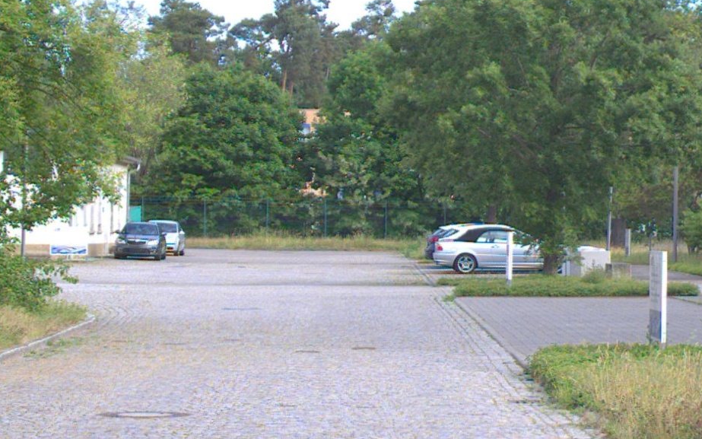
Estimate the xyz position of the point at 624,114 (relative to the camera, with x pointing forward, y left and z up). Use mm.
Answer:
(63074, -6644, 2529)

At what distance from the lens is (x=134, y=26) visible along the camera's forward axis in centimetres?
3661

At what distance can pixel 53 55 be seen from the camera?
38143 mm

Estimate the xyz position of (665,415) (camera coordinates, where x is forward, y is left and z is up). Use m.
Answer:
(18.06, -2.18, -1.35)

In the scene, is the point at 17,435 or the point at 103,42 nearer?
the point at 17,435

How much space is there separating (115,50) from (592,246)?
3052cm

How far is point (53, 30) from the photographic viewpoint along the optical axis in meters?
36.6

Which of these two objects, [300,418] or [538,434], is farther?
[300,418]

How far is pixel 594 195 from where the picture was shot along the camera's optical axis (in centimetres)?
6584

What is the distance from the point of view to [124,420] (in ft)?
65.1

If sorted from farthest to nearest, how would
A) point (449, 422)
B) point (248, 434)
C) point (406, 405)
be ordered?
1. point (406, 405)
2. point (449, 422)
3. point (248, 434)

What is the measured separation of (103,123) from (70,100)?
0.82 meters

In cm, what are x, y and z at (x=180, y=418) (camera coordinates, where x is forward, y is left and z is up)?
(2002, 131, -152)

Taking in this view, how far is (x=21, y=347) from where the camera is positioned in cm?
2963

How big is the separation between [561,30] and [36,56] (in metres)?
26.5

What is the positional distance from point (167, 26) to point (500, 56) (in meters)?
32.5

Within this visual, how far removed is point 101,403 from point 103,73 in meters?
16.2

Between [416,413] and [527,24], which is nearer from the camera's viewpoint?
[416,413]

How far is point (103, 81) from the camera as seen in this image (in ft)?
124

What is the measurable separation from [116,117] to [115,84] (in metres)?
0.56

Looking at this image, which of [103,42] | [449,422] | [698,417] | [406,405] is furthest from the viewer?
[103,42]

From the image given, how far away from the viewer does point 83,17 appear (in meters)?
37.1

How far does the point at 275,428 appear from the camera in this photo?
19.0m
